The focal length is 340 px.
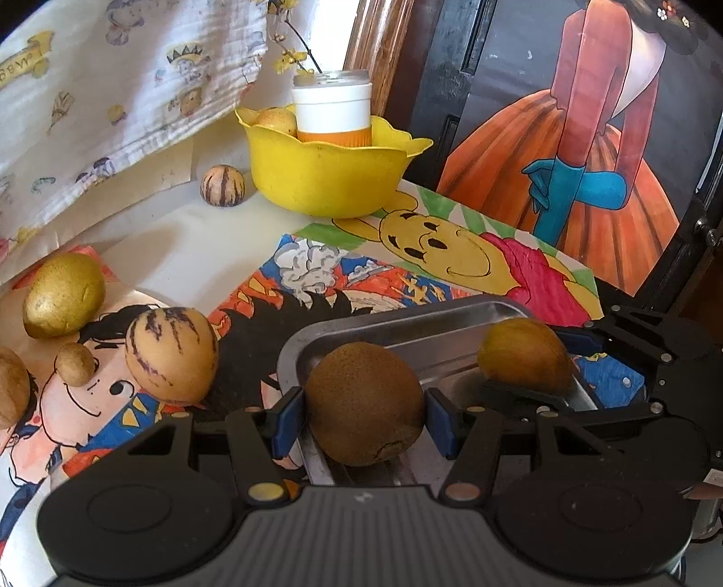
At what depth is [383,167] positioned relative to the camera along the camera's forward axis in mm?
296

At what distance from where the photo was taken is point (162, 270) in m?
0.24

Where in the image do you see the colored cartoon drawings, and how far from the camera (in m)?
(452, 253), 0.370 m

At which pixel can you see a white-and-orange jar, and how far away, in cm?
(332, 113), 28.0 cm

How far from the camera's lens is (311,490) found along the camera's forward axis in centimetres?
6.0

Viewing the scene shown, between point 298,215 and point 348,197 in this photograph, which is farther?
point 298,215

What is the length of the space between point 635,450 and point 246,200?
40.4 centimetres

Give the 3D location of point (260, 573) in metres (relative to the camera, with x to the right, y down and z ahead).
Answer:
(-0.016, 0.040, 0.038)

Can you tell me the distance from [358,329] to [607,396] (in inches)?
8.70

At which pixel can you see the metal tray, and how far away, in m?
(407,323), 0.233 m

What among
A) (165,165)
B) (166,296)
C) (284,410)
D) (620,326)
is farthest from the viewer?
(165,165)

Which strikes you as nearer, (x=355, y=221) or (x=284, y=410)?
(x=284, y=410)

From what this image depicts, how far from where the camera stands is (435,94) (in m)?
0.56

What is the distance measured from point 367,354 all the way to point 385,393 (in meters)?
0.02

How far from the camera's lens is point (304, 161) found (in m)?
0.28

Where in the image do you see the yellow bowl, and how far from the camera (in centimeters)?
(330, 174), 29.0 centimeters

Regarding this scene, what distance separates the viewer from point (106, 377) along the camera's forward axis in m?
0.16

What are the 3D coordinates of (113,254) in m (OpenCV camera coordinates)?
(-0.225, -0.053, 0.234)

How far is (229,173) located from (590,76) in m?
0.68

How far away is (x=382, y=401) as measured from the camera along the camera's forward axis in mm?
128

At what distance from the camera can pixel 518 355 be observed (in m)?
0.18
